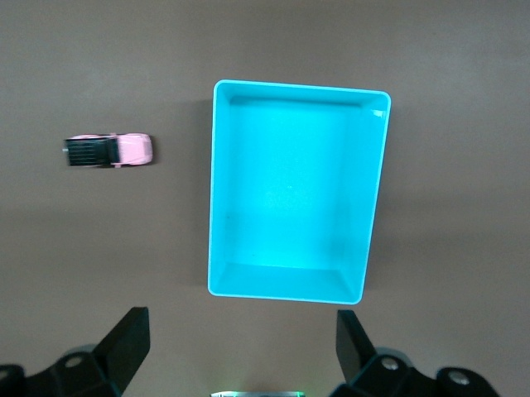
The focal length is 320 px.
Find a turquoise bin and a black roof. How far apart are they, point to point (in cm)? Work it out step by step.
Turquoise bin: at (296, 149), depth ≈ 53.4 cm
Black roof: at (94, 150), depth ≈ 51.9 cm
Offset across the image ≈ 33.0 cm
Depth offset = 53.4 - 51.9 = 1.5 cm
Distance = √(offset across the image² + depth offset²) = √(33.0² + 1.5²) = 33.0 cm
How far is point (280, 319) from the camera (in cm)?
60.4
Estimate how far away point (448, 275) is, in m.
0.579
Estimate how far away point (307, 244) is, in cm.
56.9
